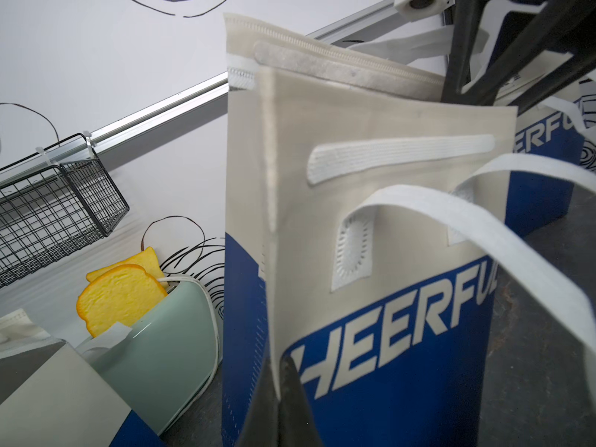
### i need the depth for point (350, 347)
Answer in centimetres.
The depth is 10.1 centimetres.

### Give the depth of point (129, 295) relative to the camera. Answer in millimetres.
The camera is 363 millimetres from point (129, 295).

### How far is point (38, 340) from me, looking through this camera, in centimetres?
15.1 centimetres from the camera.

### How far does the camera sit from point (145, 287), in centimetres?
The depth is 37.9 centimetres.

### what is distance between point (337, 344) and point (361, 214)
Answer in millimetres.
My estimate is 47 millimetres.

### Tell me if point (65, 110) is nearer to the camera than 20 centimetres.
no

